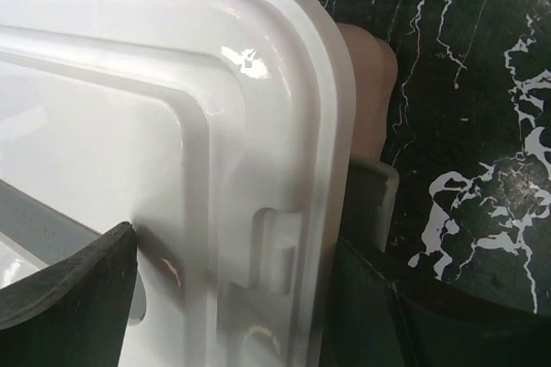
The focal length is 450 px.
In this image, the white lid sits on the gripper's left.
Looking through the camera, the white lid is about 13.4 cm away.
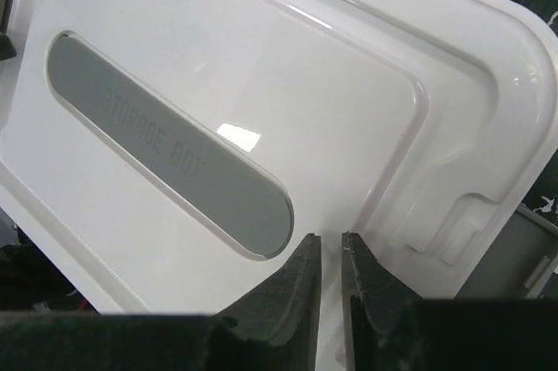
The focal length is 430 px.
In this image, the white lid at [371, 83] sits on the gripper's right.
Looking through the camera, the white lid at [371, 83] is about 14.6 cm away.
